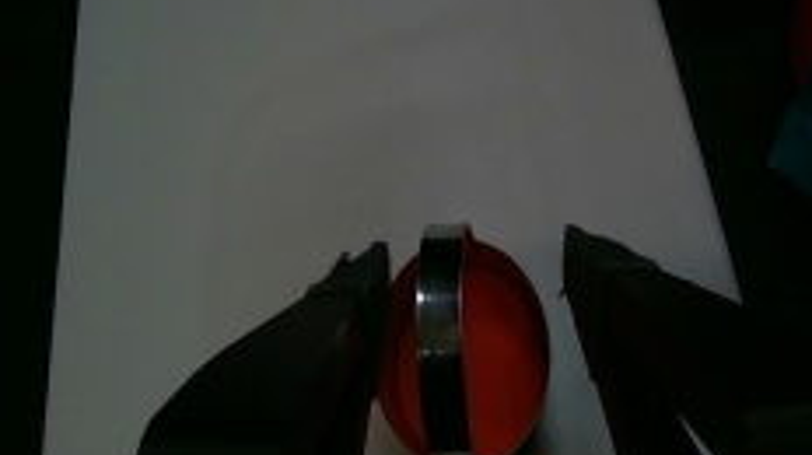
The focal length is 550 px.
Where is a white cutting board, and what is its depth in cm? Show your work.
Pixel: (414, 8)
Opposite edges: (68, 196), (708, 196)
Apparent size = 708 − 68 = 640 px
Physical size ≈ 26.7 cm
Distance = focal length × physical size / apparent size = 550 × 26.7 / 640 = 22.9 cm
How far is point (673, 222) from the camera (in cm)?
19.9
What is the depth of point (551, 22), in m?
0.228
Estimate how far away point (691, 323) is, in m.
0.091
